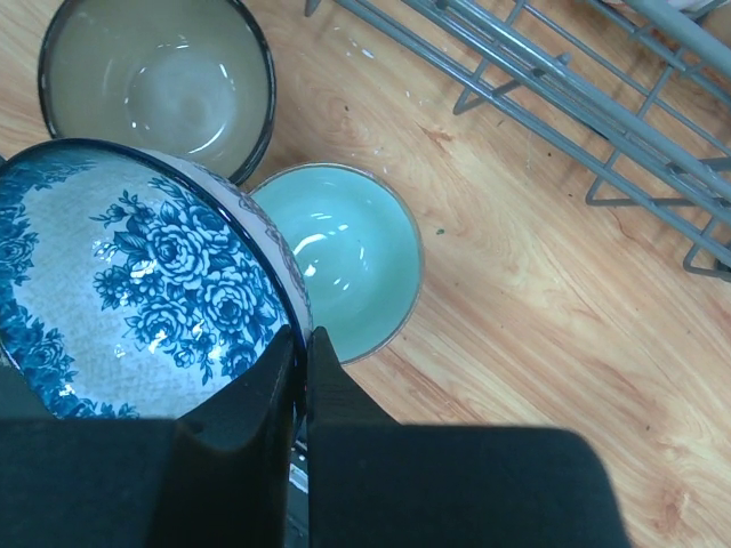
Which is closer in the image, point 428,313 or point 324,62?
point 324,62

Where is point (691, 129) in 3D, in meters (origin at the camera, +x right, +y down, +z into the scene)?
(0.239, -0.106, 0.379)

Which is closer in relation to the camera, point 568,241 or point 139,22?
point 139,22

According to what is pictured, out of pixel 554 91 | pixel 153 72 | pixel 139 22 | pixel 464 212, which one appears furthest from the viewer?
pixel 464 212

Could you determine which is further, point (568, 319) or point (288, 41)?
point (568, 319)

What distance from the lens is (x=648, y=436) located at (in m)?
0.410

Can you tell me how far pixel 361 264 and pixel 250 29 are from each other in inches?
5.97

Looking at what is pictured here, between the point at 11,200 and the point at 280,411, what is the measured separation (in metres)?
0.114

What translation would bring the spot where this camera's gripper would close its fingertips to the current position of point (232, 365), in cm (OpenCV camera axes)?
(-3.3, 1.7, 3.8)

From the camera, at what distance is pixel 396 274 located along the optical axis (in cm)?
30.3

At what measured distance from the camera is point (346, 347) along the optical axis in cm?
29.5

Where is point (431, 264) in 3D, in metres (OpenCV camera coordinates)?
(0.046, -0.007, 0.359)

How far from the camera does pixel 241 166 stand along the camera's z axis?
0.764ft

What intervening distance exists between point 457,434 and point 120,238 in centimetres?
17.2

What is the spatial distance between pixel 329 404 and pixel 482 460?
0.184 feet

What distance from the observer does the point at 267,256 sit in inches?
5.07

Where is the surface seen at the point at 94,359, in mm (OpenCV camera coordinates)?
(-104, 33, 180)

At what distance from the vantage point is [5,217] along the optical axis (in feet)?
0.470

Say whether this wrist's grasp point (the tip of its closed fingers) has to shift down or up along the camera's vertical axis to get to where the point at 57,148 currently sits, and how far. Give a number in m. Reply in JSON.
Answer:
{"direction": "up", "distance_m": 0.053}

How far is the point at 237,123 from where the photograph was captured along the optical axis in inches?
10.04

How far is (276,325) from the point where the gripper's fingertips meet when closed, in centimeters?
2.9

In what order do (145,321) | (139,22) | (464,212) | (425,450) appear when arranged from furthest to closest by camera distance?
(464,212) > (139,22) > (145,321) > (425,450)

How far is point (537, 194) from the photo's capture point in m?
0.367

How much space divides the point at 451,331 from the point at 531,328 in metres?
0.062

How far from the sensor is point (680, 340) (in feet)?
1.325

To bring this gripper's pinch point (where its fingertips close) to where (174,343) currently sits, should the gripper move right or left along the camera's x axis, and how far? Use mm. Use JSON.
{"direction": "left", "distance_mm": 58}

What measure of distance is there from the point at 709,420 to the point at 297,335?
424 mm
